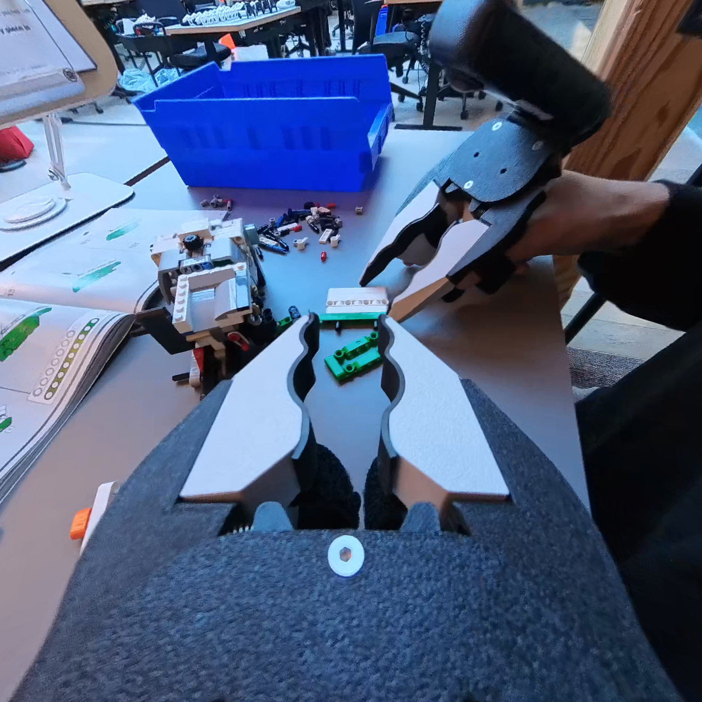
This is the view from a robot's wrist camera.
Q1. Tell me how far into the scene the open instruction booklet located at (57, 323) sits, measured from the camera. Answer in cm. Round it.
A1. Looks like 25 centimeters.

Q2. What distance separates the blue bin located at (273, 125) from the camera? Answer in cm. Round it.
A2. About 34 centimeters from the camera.

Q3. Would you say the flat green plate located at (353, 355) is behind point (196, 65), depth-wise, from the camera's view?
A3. Nope.

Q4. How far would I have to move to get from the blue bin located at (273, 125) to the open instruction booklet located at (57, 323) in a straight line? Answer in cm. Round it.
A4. I get 30 centimeters.

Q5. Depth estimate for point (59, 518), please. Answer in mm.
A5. The depth is 176 millimeters.

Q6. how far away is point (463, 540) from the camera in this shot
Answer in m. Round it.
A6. Somewhere near 0.05 meters.

